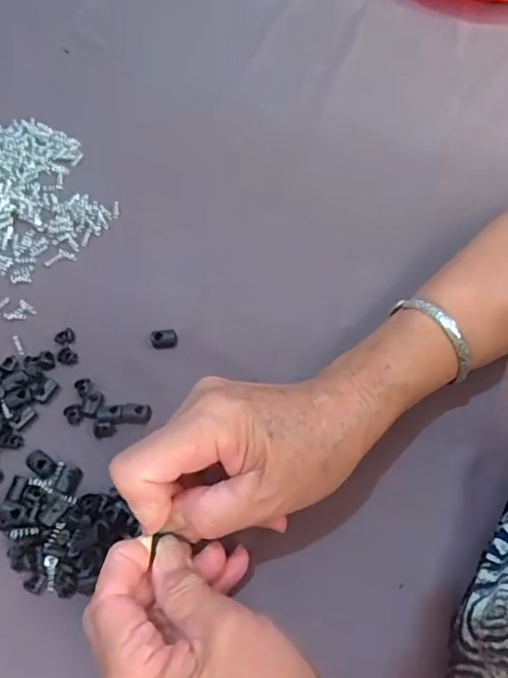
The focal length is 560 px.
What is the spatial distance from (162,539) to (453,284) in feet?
0.65

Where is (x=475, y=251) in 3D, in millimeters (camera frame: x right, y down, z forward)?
(127, -49, 308)

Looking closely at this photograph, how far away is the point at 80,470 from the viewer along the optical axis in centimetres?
33.1

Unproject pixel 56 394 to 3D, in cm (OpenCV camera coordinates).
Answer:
(-11.8, 3.6, 35.9)

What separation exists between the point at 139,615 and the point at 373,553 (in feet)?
0.40

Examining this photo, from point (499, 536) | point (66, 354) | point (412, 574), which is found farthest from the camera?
point (66, 354)

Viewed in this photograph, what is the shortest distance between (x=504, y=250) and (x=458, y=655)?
22.4 centimetres

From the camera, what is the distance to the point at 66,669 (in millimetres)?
302

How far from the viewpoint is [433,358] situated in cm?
28.0

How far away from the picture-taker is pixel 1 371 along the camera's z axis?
1.209 ft

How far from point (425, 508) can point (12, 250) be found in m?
0.33

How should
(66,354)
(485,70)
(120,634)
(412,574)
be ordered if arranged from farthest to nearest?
(485,70), (66,354), (412,574), (120,634)

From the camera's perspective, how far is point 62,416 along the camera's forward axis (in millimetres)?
350

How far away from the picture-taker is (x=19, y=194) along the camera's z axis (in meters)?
0.44

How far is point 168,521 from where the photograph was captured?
0.867 ft

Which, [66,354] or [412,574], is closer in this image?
[412,574]

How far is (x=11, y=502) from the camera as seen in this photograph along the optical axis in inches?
12.60

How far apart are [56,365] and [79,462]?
0.220 feet

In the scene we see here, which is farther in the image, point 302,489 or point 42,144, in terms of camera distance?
point 42,144

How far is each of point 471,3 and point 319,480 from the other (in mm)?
472

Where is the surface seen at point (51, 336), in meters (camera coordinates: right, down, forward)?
(-0.127, 0.001, 0.380)

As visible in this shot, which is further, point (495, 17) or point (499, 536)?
point (495, 17)

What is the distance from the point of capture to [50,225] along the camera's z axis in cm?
42.9
